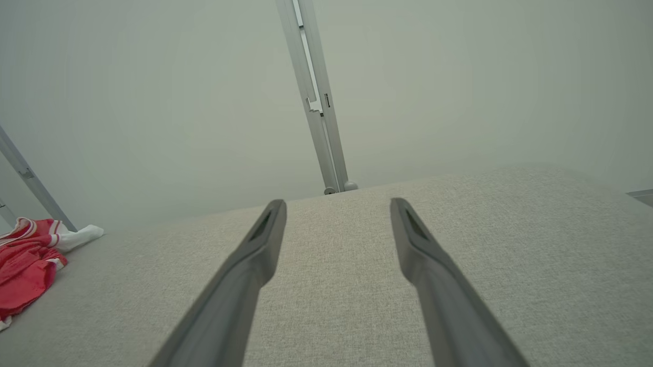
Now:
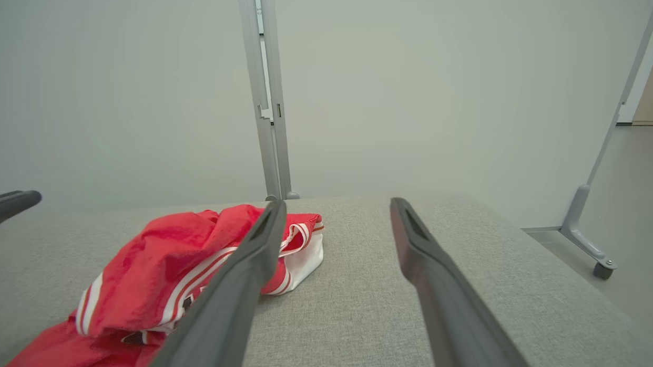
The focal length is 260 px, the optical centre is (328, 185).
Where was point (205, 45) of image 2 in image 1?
[248, 48]
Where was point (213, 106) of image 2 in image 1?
[264, 107]
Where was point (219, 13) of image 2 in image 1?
[257, 13]
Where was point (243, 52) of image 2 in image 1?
[285, 48]
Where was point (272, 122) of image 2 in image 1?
[321, 113]
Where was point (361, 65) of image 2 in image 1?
[409, 35]
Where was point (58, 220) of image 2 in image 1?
[147, 232]
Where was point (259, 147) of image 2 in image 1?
[312, 141]
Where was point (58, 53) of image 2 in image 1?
[124, 82]
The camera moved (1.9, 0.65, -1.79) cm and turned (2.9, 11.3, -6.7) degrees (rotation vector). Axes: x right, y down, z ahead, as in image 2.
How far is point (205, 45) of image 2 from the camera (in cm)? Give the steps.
Match in image 1: (248, 48)
Lens distortion: small
Without the rotation = (248, 48) rotated by (-2.9, -11.3, 6.7) degrees = (208, 43)
Parallax in x = 208 - 205 = 3 px, too small to triangulate
Depth by eye ~ 62.3 cm
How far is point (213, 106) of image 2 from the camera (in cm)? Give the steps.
Match in image 1: (264, 107)
Lens distortion: small
Without the rotation = (264, 107) rotated by (-2.9, -11.3, 6.7) degrees = (217, 106)
Parallax in x = 217 - 213 = 4 px, too small to triangulate
Depth by eye ~ 68.0 cm
